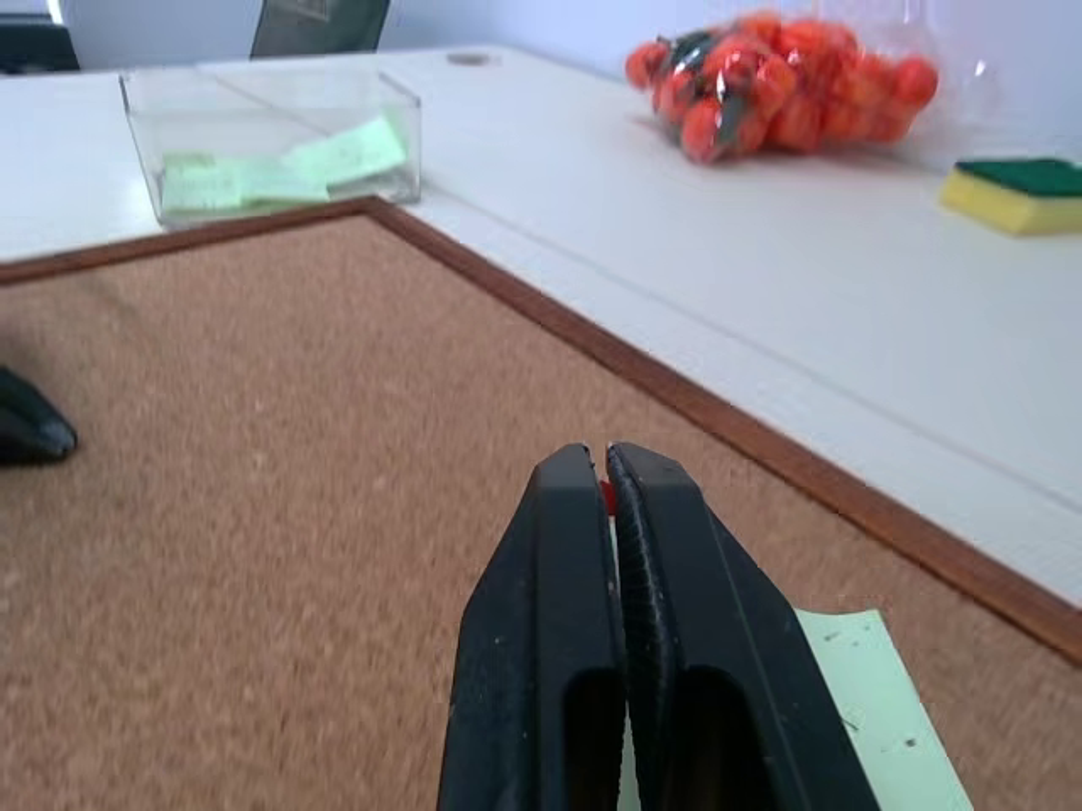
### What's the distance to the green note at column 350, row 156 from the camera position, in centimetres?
38 cm

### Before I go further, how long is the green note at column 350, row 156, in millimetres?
60 mm

